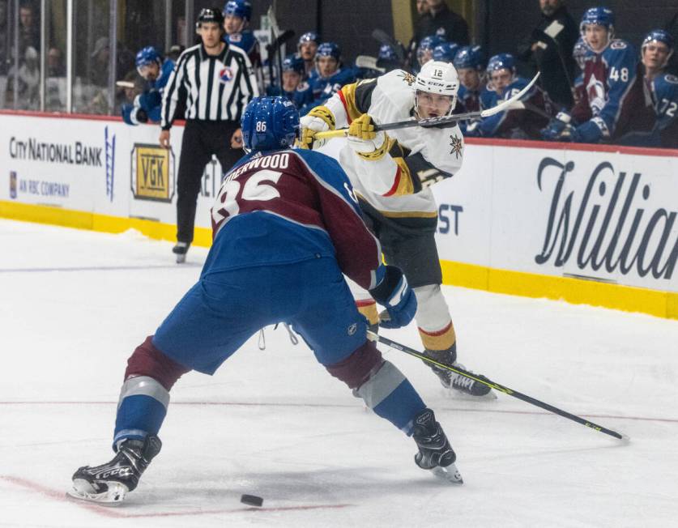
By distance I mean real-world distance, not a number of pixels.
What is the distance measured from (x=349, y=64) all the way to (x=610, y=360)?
11684 millimetres

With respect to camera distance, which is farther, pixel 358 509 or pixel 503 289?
pixel 503 289

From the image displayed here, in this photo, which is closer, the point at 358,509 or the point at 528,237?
the point at 358,509

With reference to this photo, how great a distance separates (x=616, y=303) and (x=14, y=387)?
4.65 meters

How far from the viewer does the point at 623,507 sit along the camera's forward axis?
641 centimetres

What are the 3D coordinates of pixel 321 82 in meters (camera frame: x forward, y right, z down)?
(17.81, -0.12, -1.25)

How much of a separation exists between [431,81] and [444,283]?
20.5ft

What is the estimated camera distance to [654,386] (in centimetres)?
952

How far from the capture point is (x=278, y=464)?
280 inches

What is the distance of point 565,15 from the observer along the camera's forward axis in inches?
624

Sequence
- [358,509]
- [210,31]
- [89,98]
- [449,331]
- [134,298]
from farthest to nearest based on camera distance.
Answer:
[89,98] → [210,31] → [134,298] → [449,331] → [358,509]

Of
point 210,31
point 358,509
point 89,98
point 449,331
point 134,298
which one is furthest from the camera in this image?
point 89,98

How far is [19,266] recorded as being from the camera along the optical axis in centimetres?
1548

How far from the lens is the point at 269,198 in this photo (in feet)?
20.5

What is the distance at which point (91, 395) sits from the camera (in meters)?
8.80

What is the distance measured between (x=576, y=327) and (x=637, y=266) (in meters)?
0.85

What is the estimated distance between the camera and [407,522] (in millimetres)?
6055

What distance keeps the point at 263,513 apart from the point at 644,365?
4.39 metres

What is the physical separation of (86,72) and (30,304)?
9.17 meters

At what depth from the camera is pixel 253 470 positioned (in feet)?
22.8

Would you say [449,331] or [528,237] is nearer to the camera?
[449,331]

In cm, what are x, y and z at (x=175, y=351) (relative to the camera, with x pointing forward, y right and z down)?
(624, -39, 21)

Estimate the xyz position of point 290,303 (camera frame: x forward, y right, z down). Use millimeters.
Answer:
(6254, -117, 95)
